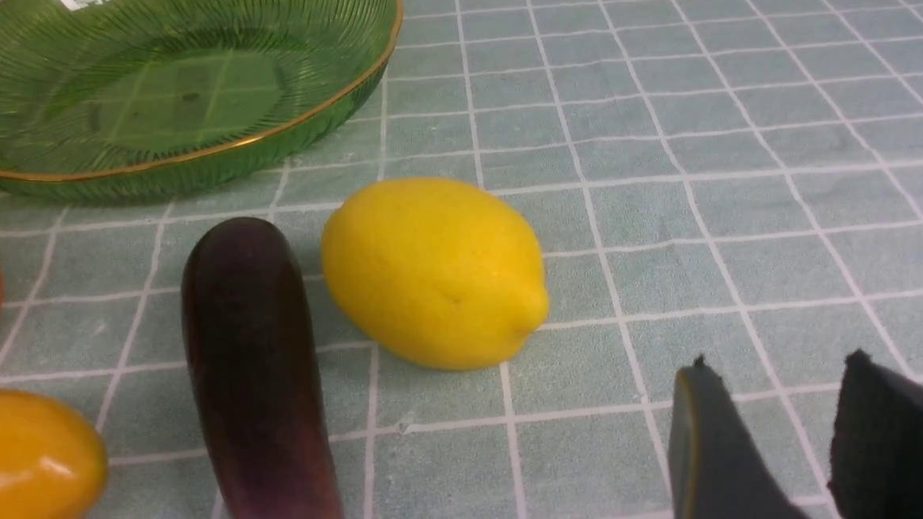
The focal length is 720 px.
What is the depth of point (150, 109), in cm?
40.9
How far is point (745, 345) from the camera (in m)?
0.275
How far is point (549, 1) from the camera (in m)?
0.489
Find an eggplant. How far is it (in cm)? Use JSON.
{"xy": [252, 359], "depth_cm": 21.6}
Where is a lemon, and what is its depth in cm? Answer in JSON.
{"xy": [434, 272], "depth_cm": 23.2}
